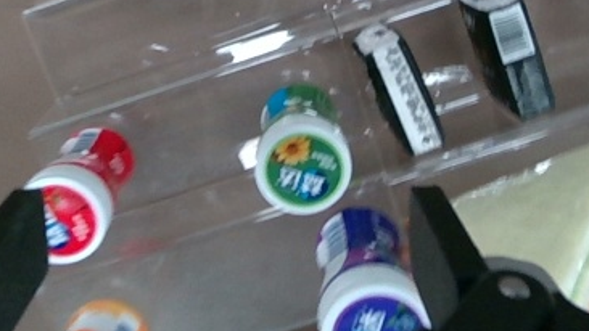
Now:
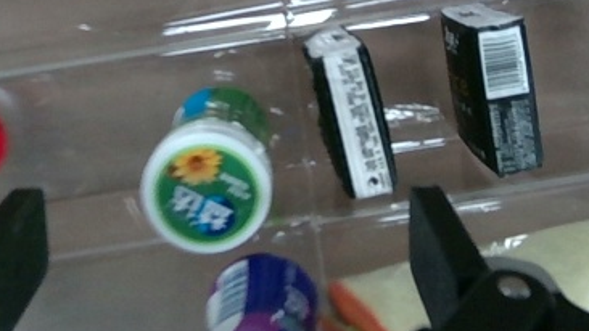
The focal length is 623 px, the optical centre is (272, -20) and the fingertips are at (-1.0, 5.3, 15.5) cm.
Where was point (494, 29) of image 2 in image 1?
[501, 9]
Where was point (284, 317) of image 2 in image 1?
[377, 247]
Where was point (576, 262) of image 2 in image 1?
[588, 175]
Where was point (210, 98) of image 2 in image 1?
[287, 97]
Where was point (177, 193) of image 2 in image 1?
[282, 173]
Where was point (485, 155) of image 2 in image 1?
[509, 104]
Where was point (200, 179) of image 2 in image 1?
[297, 160]
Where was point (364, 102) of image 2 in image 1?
[409, 81]
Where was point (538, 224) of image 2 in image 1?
[559, 148]
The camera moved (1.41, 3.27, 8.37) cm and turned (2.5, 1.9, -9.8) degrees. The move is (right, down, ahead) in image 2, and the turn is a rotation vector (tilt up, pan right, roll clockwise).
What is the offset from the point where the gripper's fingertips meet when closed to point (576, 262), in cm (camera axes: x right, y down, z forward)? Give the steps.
In image 1: (588, 175)
Lens distortion: small
With the camera's turn undone = (588, 175) rotated by (-2.5, -1.9, 9.8) degrees = (528, 252)
Disparity in x = 528 - 576 = -48 px
Pixels from centre = 528 - 272 = 256 px
Depth = (focal length * move right - pixels from centre * move ahead) / disparity = (623 * 1.41 - 256 * 8.37) / (-48) = (878.43 - 2142.72) / (-48) = -1264.29 / (-48) = 26.3 cm
Right of the camera ~ 13.0 cm
Down from the camera ~ 12.1 cm
From the fingertips = (right, down, depth) - fingertips = (13.0, 12.1, 26.3) - (-1.0, 5.3, 15.5) = (14.0, 6.8, 10.8) cm
Between the fingers? no
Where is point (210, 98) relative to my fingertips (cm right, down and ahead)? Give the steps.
In image 1: (287, 97)
Lens distortion: small
With the camera's turn undone = (287, 97) rotated by (-2.5, -1.9, 9.8) degrees = (244, 124)
Disparity in x = 244 - 210 = 34 px
Pixels from centre = 244 - 272 = -28 px
Depth = (focal length * move right - pixels from centre * move ahead) / disparity = (623 * 1.41 - (-28) * 8.37) / 34 = (878.43 - (-234.36)) / 34 = 1112.79 / 34 = 32.7 cm
Right of the camera = (x - centre x) * depth / focal length = (210 - 272) * 32.7 / 623 = -3.3 cm
Down from the camera = (y - centre y) * depth / focal length = (98 - (-20)) * 32.7 / 623 = 6.2 cm
From the fingertips = (right, down, depth) - fingertips = (-3.3, 6.2, 32.7) - (-1.0, 5.3, 15.5) = (-2.3, 0.9, 17.2) cm
Between the fingers? no
